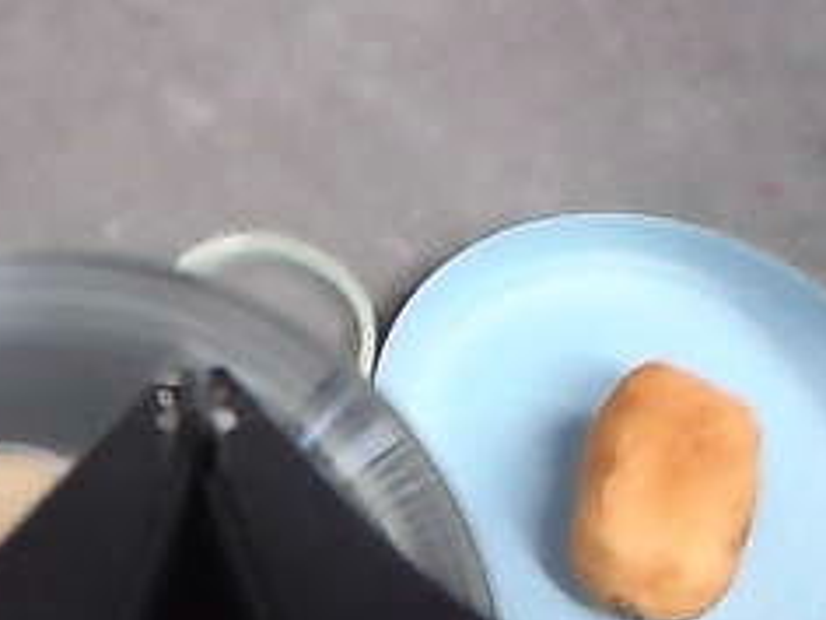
Looking at this picture, how long is the potato at pixel (670, 467)?
A) 4.0 cm
B) 1.9 cm
C) 8.4 cm
Answer: C
Confirm or deny: the potato at pixel (670, 467) is wider than 6.8 cm.
A) No
B) Yes
Answer: A
What is the distance between the camera and the potato at pixel (670, 467)?
A) 51.5 cm
B) 203.4 cm
C) 102.4 cm
D) 25.9 cm
Answer: A
